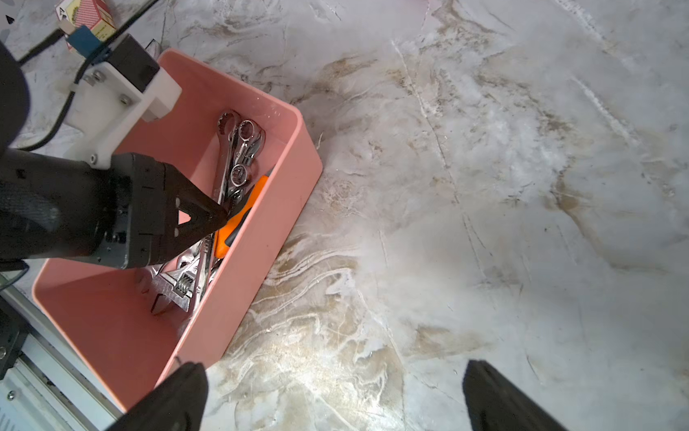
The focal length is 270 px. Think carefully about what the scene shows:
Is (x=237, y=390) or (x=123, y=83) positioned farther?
(x=237, y=390)

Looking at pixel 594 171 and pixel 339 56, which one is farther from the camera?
pixel 339 56

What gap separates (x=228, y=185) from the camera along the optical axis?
0.277 metres

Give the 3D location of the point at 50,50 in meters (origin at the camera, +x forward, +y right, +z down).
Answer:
(0.416, -0.460, -0.240)

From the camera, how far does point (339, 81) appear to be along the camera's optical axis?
28.5 cm

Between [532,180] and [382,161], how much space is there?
0.124 metres

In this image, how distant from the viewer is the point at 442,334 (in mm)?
224

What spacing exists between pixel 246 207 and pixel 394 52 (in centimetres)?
20.3

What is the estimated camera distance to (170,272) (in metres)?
0.273

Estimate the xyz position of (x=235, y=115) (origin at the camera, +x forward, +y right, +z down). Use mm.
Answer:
(287, -116, -99)

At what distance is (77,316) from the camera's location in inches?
8.86

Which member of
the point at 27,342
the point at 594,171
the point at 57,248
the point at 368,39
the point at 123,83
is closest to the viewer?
the point at 57,248

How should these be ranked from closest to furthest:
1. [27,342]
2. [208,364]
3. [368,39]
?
[208,364]
[368,39]
[27,342]

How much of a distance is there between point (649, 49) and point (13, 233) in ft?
1.429

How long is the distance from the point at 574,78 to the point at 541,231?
0.404 feet

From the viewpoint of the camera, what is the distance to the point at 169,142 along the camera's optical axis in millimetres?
268

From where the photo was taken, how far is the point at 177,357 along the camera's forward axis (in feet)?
0.606

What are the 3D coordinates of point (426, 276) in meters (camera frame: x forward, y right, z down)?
(0.234, 0.070, 0.048)

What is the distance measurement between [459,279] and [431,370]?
0.235 ft

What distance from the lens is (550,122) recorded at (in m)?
0.232

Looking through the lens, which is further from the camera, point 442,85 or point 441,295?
point 442,85

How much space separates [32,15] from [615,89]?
79.7 cm

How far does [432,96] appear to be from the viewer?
25.9 cm
